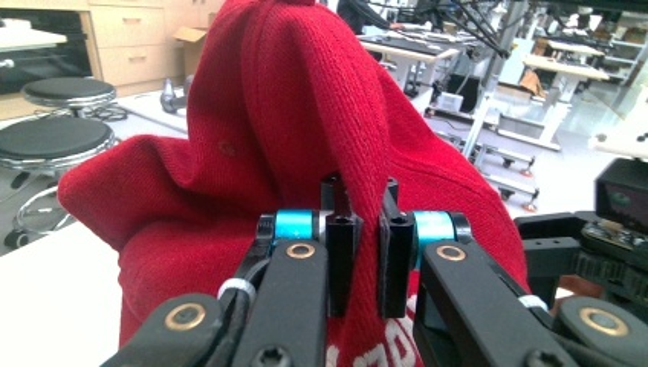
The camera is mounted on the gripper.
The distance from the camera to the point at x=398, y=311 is 8.6 cm.
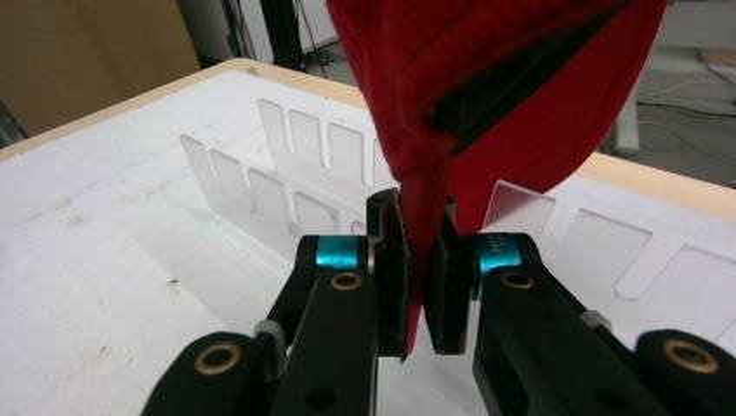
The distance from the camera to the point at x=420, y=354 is 18.9 cm.
